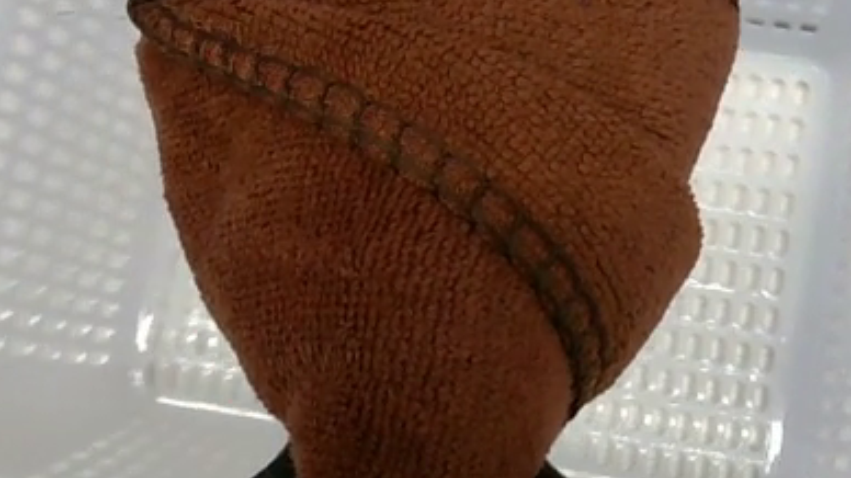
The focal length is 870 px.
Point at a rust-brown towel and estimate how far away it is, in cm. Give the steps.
Location: (435, 9)
Endpoints: (196, 271), (687, 271)
Span in pixels = 687 - 196 = 491 px
True span ≈ 5.6 cm
Distance = focal length · true span / span in pixels = 870 · 5.6 / 491 = 9.9 cm
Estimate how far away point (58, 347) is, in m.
0.325
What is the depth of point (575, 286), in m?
0.089
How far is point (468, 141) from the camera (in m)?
0.088
